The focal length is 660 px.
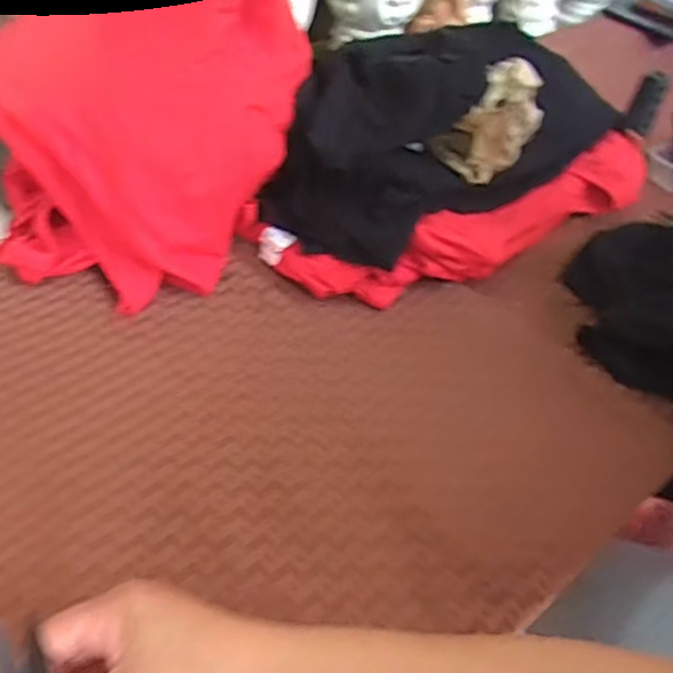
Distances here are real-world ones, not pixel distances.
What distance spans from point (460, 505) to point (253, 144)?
1.173 feet

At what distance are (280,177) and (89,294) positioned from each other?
205 millimetres

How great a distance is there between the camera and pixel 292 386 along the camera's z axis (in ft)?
1.744

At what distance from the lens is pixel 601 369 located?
584 mm

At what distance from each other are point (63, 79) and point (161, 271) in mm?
170

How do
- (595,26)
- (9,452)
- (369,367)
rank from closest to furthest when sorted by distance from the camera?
(9,452) < (369,367) < (595,26)

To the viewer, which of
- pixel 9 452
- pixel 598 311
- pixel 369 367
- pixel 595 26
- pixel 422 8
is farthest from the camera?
pixel 595 26

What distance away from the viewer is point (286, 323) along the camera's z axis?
580mm

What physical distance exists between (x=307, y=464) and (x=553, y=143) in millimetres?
477

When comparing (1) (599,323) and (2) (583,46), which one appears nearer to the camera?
(1) (599,323)

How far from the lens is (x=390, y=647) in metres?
0.289

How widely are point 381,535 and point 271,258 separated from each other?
29.3 centimetres

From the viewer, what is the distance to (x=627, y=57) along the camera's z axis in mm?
1338

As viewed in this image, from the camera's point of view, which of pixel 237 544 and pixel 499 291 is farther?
pixel 499 291

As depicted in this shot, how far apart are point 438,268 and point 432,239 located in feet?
0.092

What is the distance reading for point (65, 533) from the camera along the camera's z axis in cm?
42.9

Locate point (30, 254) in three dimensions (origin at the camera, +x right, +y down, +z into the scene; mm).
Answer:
(-269, -72, 577)

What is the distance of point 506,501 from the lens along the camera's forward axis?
18.30 inches

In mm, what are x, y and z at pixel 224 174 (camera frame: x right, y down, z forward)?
(-98, -143, 578)

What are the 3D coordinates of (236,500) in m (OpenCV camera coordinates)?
(-0.069, 0.114, 0.455)

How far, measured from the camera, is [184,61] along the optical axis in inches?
21.35

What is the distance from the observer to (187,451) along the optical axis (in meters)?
0.478

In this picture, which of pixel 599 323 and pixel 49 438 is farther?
pixel 599 323
